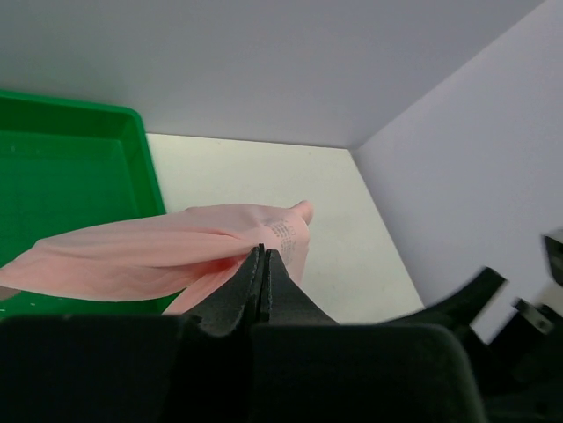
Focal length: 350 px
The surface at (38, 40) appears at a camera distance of 36.4 cm.
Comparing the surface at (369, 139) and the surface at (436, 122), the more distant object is the surface at (369, 139).
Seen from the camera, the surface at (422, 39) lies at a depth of 60.8 cm.
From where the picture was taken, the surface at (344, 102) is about 70.9 cm away.
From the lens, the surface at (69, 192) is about 44.5 cm away.
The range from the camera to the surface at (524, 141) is 67.6 cm.
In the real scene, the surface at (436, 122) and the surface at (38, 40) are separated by 75.9 cm, point to point.
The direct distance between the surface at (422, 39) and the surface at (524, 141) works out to 29.4 cm.
